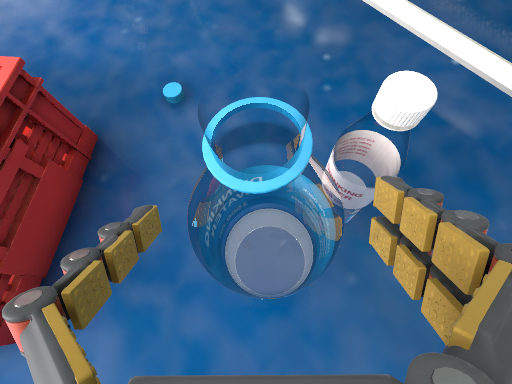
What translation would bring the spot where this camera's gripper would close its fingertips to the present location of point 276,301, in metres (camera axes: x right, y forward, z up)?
(0.021, 0.175, -0.127)

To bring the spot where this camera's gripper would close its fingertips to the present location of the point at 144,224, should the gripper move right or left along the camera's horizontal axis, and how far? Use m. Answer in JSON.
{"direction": "left", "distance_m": 0.068}

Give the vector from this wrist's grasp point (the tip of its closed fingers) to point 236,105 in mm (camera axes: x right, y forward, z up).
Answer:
(-11, -81, 42)

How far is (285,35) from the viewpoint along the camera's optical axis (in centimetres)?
51.9

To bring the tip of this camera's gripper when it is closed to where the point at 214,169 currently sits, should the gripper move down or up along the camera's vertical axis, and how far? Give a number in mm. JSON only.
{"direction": "up", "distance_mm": 20}

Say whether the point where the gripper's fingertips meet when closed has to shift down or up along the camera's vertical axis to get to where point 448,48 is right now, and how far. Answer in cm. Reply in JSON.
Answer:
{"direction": "up", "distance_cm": 15.3}

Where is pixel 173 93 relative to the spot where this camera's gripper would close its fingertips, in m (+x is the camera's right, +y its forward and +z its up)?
(-0.147, 0.294, 0.184)

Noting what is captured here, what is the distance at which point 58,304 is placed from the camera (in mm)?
95

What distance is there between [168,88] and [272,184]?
1.501 feet

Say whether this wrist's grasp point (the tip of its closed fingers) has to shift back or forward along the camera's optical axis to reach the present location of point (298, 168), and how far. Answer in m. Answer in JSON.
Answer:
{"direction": "back", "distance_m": 0.091}

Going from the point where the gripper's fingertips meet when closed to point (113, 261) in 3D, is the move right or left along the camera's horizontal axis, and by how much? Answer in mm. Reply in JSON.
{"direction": "left", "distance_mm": 70}

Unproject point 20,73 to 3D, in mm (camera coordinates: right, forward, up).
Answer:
(-276, 314, 139)

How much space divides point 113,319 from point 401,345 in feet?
1.179

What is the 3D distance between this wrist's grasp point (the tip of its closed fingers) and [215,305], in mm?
230

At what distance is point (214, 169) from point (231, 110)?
0.021m

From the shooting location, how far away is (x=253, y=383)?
0.050m

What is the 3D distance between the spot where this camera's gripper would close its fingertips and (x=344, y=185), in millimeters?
119

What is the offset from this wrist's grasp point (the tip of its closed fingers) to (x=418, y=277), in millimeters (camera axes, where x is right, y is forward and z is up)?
(67, -49, -24)

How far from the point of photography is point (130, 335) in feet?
1.114

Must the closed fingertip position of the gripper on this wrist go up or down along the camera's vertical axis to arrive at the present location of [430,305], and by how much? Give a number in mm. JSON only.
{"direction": "down", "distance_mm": 33}
